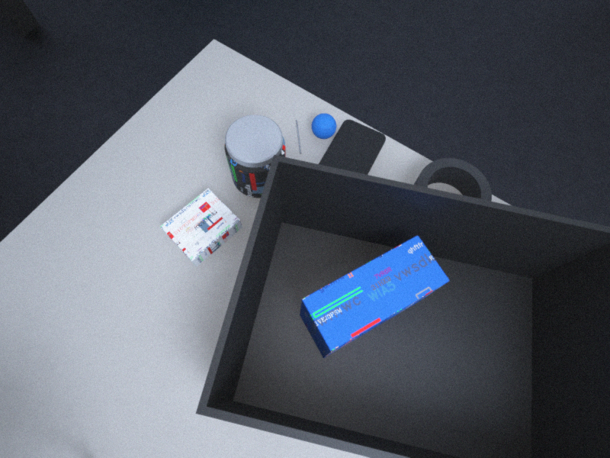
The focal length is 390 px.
### Please tell me the depth of the jar at [252, 152] as seen from the camera. (Unit: centimeters) Just the number.
51

### Which is nearer to us in this shot, the ball at [323, 126] or point [61, 417]?
point [61, 417]

### Camera distance of the box at [202, 227]? (Unit: centimeters) Just the number.
54

